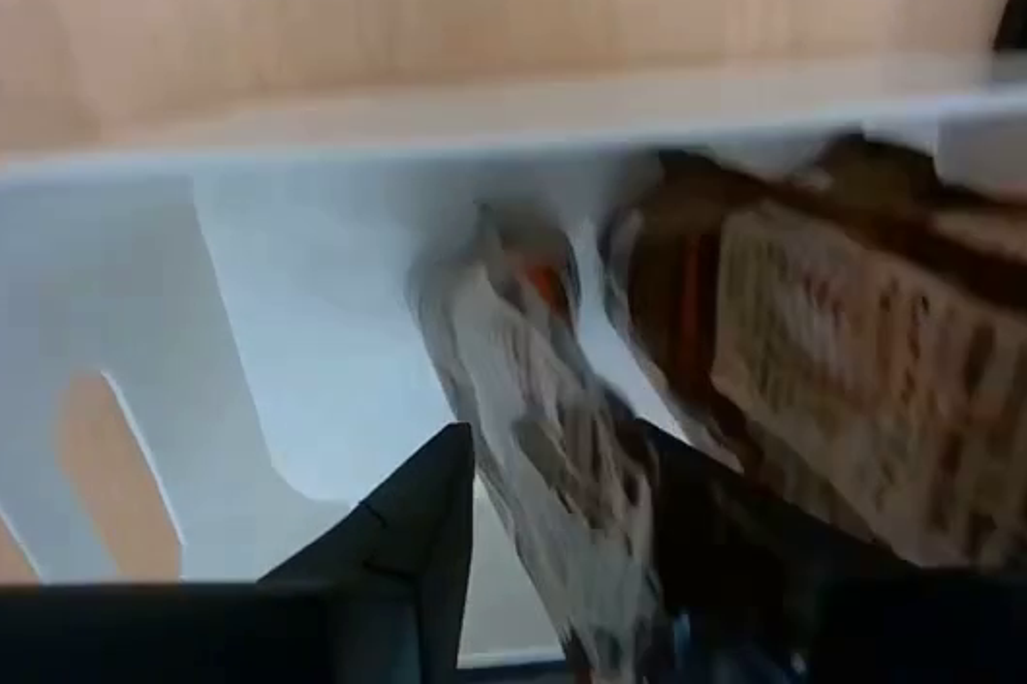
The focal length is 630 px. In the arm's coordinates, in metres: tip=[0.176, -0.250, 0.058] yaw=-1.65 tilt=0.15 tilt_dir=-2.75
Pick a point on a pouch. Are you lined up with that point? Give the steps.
Pouch: pixel (529, 413)
Spot straight below the gripper: (536, 445)
Offset right in the picture ≈ -0.002 m
Offset up in the picture ≈ 0.010 m
Picture right, in the arm's axes = (cos(yaw), sin(yaw)) = (cos(-1.65), sin(-1.65)) = (-0.079, -0.997)
Picture up, in the arm's axes = (-sin(yaw), cos(yaw)) = (0.997, -0.079)
Move = offset right · picture right + offset up · picture up = -0.002 · (-0.079, -0.997) + 0.010 · (0.997, -0.079) = (0.010, 0.001) m
Target = tip + move = (0.176, -0.250) + (0.010, 0.001) = (0.186, -0.249) m
Length of the move = √(0.010² + 0.001²) = 0.010 m
Lined up (within 0.02 m)? 0.010 < 0.02, so yes
